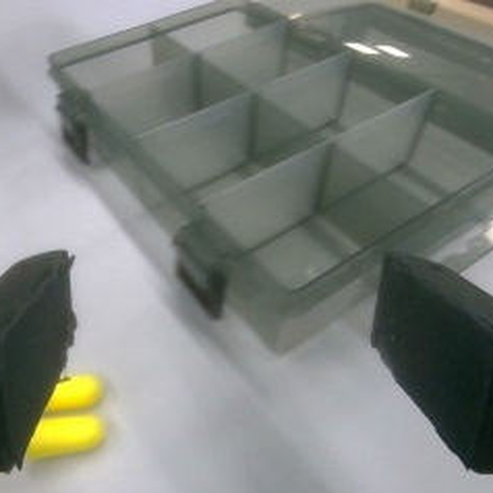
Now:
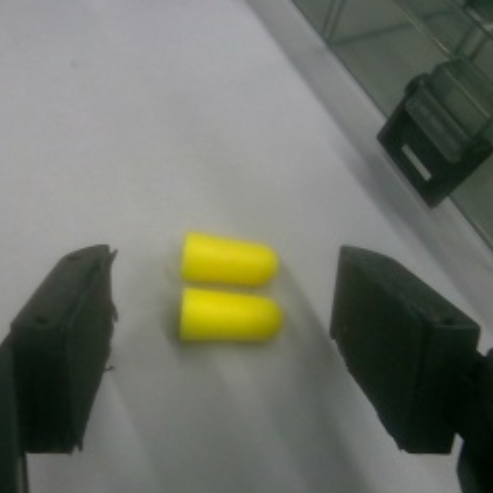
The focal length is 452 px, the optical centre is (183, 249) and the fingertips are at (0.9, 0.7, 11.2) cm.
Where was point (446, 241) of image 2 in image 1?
[234, 343]
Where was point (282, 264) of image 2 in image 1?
[111, 384]
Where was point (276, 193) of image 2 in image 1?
[108, 330]
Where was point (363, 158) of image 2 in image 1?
[173, 291]
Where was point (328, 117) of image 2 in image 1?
[149, 264]
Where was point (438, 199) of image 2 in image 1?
[221, 314]
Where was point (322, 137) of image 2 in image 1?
[144, 281]
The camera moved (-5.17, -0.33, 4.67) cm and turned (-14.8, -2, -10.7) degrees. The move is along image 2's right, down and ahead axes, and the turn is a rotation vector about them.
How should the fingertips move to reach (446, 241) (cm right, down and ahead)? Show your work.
Match in image 1: (234, 343)
Lens distortion: small
With the camera's turn undone = (234, 343) rotated by (14.8, 2, 10.7) degrees = (241, 235)
Parallax in x = 241 - 446 = -205 px
Pixels from centre = 241 - 183 = 58 px
Depth = (focal length * move right - pixels from centre * move ahead) / parallax = (452 * (-5.17) - 58 * 4.67) / (-205) = (-2336.84 - 270.86) / (-205) = -2607.7 / (-205) = 12.7 cm
Right of the camera = (x - centre x) * depth / focal length = (446 - 183) * 12.7 / 452 = 7.4 cm
Down from the camera = (y - centre y) * depth / focal length = (241 - 249) * 12.7 / 452 = -0.2 cm
Offset = (right, down, depth) - fingertips = (7.4, -0.2, 12.7) - (0.9, 0.7, 11.2) = (6.5, -0.9, 1.5) cm
Would the fingertips close on that exact spot? no
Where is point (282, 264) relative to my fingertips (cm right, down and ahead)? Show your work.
Match in image 1: (111, 384)
Lens distortion: small
With the camera's turn undone = (111, 384) rotated by (14.8, 2, 10.7) degrees = (117, 250)
Parallax in x = 117 - 282 = -165 px
Pixels from centre = 117 - 183 = -66 px
Depth = (focal length * move right - pixels from centre * move ahead) / parallax = (452 * (-5.17) - (-66) * 4.67) / (-165) = (-2336.84 - (-308.22)) / (-165) = -2028.62 / (-165) = 12.3 cm
Right of the camera = (x - centre x) * depth / focal length = (282 - 183) * 12.3 / 452 = 2.7 cm
Down from the camera = (y - centre y) * depth / focal length = (264 - 249) * 12.3 / 452 = 0.4 cm
Offset = (right, down, depth) - fingertips = (2.7, 0.4, 12.3) - (0.9, 0.7, 11.2) = (1.8, -0.3, 1.1) cm
Would the fingertips close on that exact spot? maybe
